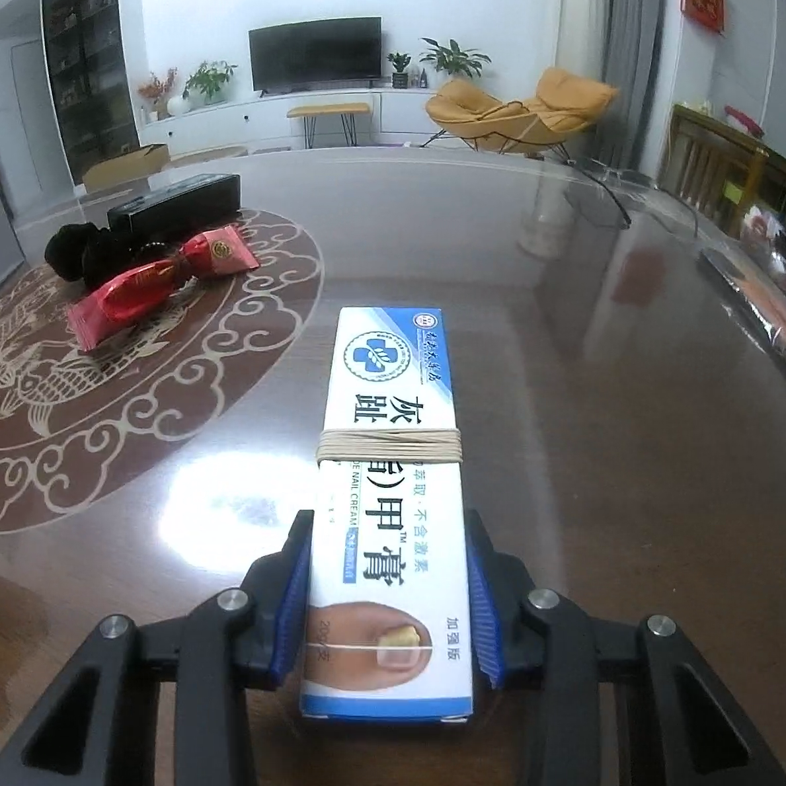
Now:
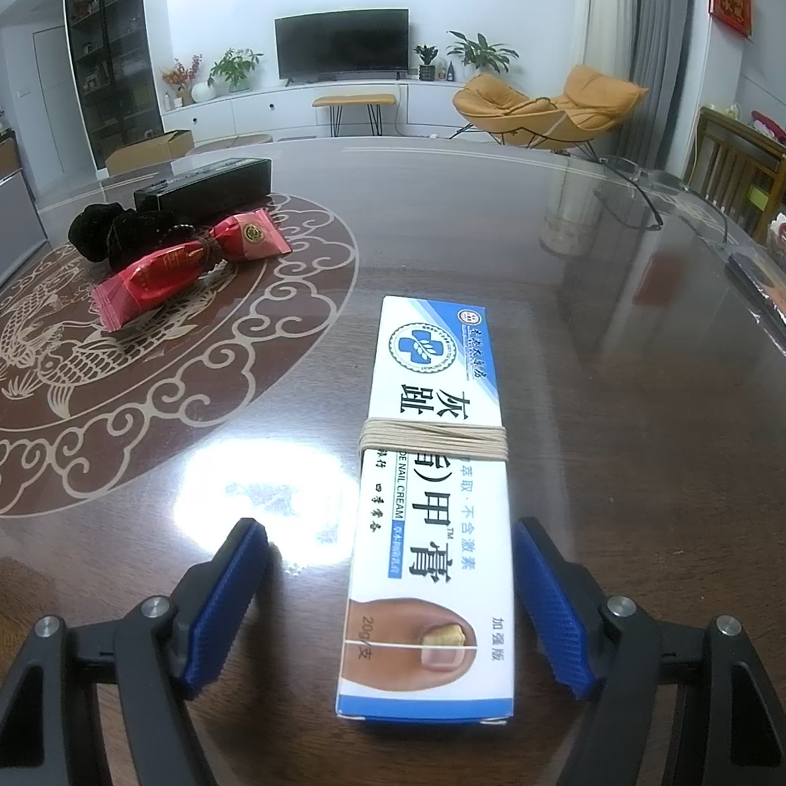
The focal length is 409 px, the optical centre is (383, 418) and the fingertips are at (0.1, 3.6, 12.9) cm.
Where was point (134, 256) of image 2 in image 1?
[108, 275]
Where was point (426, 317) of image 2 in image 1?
[381, 325]
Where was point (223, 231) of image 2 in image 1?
[192, 249]
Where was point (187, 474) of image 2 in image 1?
[160, 487]
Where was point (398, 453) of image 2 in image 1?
[351, 462]
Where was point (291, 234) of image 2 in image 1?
[259, 249]
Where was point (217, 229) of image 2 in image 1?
[187, 247]
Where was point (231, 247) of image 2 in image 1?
[200, 264]
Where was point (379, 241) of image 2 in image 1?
[346, 252]
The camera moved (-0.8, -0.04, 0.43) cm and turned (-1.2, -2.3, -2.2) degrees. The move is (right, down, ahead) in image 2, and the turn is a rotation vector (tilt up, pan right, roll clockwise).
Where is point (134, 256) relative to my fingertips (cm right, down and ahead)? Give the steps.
Same point in image 1: (108, 275)
Lens distortion: too large to triangulate
Depth by eye: about 21.6 cm
Right of the camera: about -16.3 cm
Down from the camera: about -10.6 cm
From the fingertips = (right, down, depth) - fingertips = (-16.3, -10.6, 21.6) - (0.1, 3.6, 12.9) = (-16.4, -14.2, 8.7) cm
Would closing now pinch that exact spot? no
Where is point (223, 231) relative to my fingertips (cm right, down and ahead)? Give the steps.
Same point in image 1: (192, 249)
Lens distortion: too large to triangulate
Depth by eye: about 20.6 cm
Right of the camera: about -9.3 cm
Down from the camera: about -10.8 cm
From the fingertips = (right, down, depth) - fingertips = (-9.3, -10.8, 20.6) - (0.1, 3.6, 12.9) = (-9.4, -14.4, 7.7) cm
Would closing now pinch that exact spot? no
